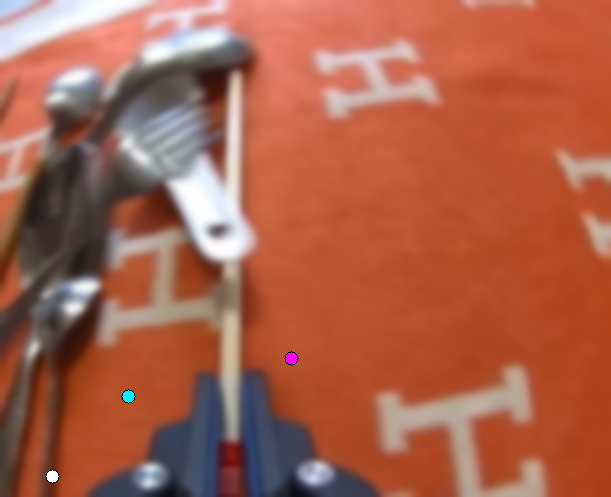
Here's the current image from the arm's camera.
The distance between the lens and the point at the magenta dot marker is 13.1 centimeters.
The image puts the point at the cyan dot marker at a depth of 12.8 centimeters.
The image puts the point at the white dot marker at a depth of 11.5 centimeters.
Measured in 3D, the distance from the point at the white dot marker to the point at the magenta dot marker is 8.6 centimeters.
